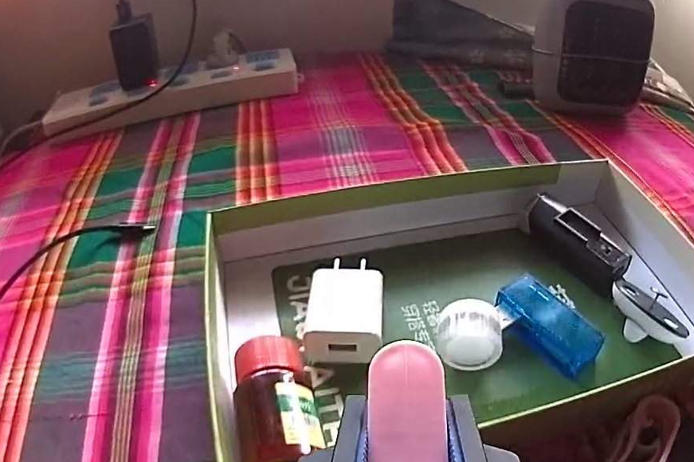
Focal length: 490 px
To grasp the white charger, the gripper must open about 3 cm.
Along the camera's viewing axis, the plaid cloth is 17 cm out.
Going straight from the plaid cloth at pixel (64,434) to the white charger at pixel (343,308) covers 14 cm.
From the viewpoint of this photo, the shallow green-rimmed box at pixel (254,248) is 25 cm away.
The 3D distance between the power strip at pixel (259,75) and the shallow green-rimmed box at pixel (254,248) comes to 23 cm.
